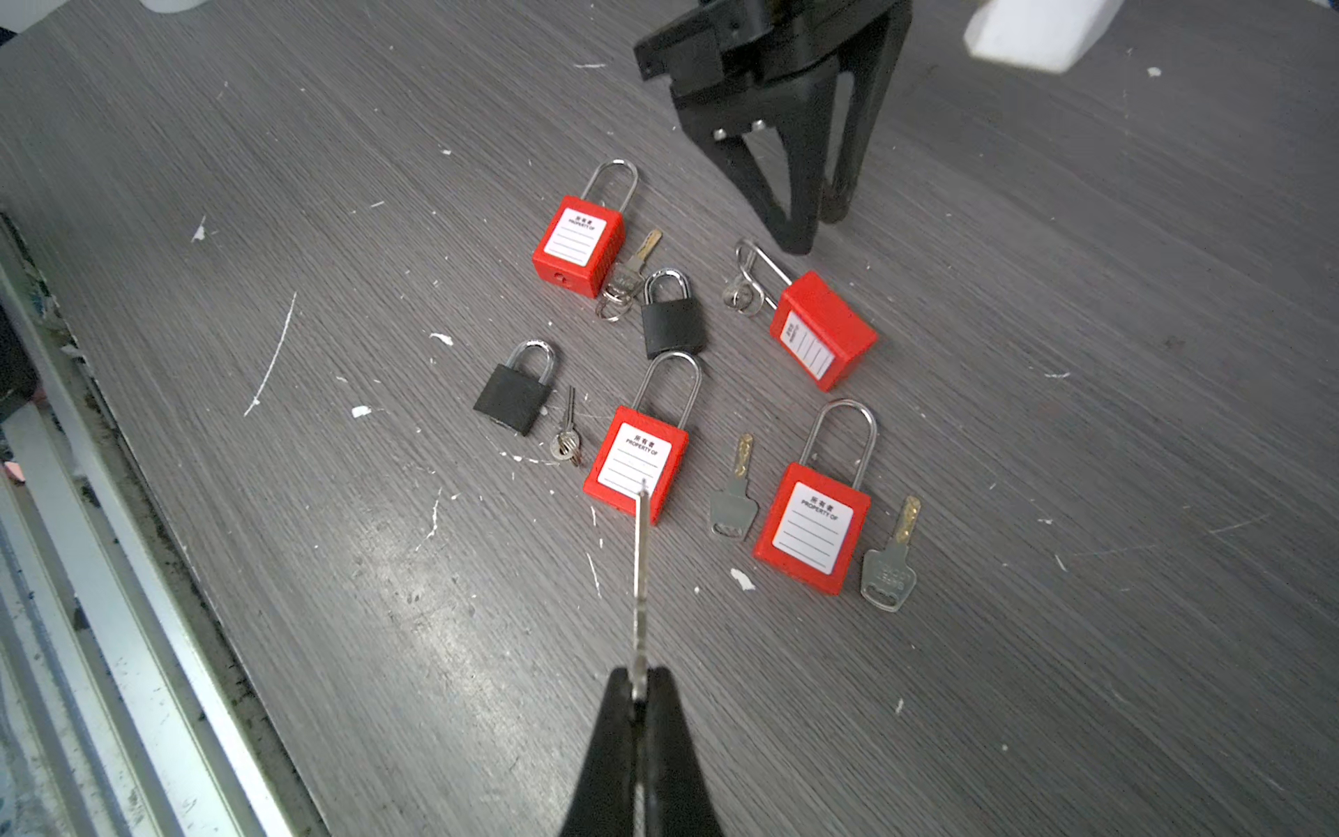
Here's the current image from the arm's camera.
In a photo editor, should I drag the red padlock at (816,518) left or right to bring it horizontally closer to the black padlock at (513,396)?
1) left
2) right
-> 1
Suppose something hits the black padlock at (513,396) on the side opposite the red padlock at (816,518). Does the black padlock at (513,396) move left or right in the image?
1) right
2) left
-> 1
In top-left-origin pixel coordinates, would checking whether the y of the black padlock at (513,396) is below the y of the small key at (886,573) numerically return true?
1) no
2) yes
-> 2
